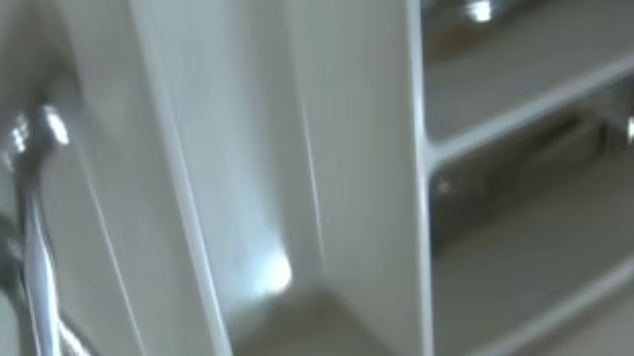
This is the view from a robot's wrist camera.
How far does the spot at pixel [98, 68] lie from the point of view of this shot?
6.8 inches

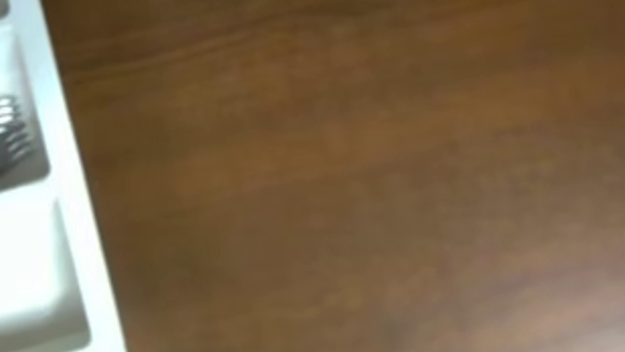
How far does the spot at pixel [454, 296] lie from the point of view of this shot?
16.5 inches

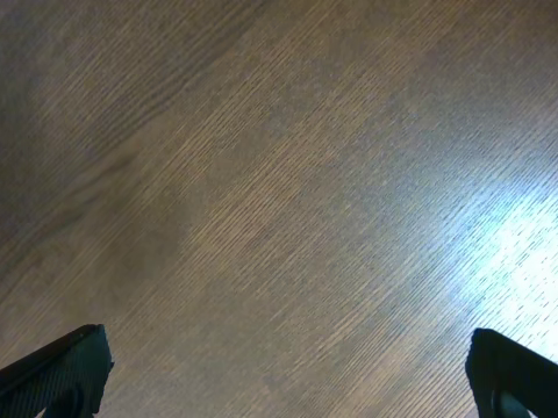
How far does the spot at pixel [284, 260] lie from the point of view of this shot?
10.2 inches

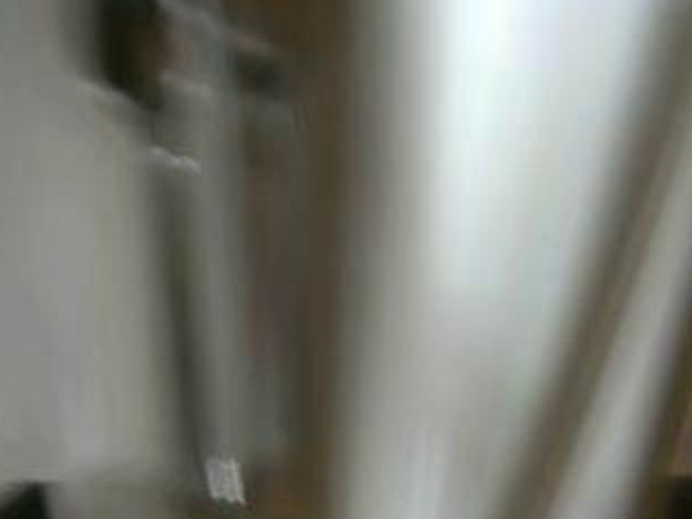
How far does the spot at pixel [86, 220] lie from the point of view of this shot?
7.5 inches

